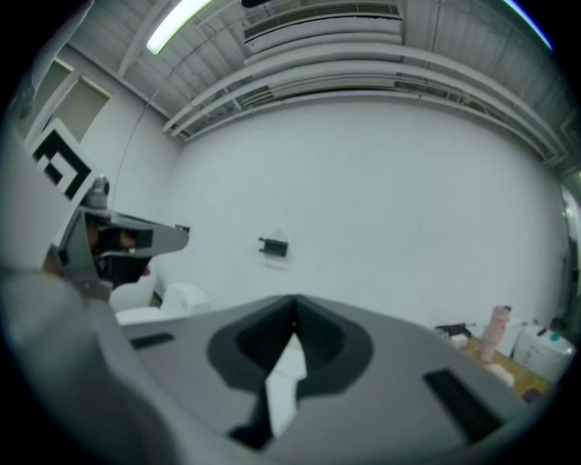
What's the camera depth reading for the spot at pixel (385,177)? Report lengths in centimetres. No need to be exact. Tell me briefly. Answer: The distance from the camera to the spot at pixel (385,177) is 77 cm.
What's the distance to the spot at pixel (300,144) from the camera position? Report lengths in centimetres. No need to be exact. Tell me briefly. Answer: The distance from the camera to the spot at pixel (300,144) is 104 cm.
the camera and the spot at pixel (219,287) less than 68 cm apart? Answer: No.
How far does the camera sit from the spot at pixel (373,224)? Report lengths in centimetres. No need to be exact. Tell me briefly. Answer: In camera coordinates, the spot at pixel (373,224) has a depth of 74 cm.
